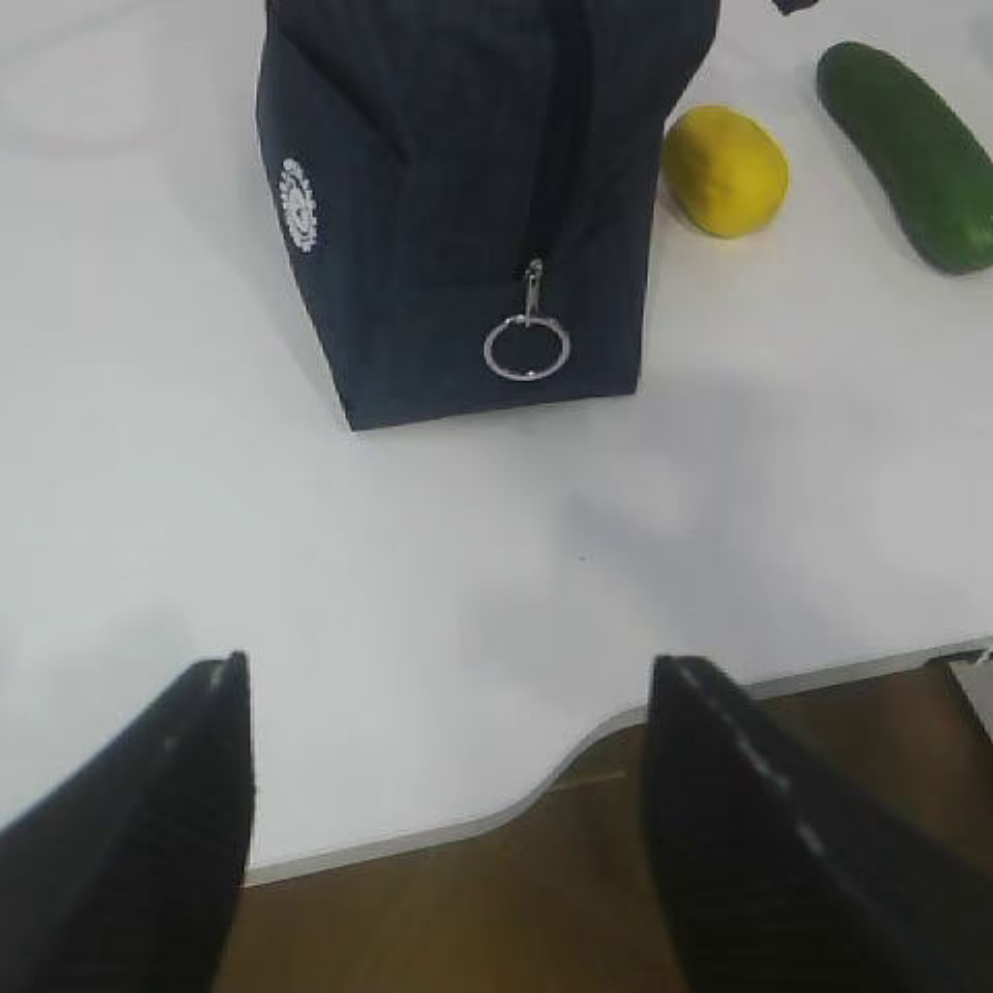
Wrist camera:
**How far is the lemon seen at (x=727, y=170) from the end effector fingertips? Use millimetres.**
Roughly 370 mm

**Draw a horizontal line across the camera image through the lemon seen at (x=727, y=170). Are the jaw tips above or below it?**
Below

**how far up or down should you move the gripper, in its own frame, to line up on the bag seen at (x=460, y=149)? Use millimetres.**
55 mm up

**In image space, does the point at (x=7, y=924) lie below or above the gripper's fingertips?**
Below

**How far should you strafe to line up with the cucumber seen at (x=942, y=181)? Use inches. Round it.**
8 in right

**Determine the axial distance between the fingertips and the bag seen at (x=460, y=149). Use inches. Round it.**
Roughly 8 in

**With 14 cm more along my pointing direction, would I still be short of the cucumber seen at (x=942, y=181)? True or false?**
True

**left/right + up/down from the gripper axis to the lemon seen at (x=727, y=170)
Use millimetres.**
120 mm right, then 36 mm up

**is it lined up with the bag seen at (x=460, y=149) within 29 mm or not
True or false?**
False

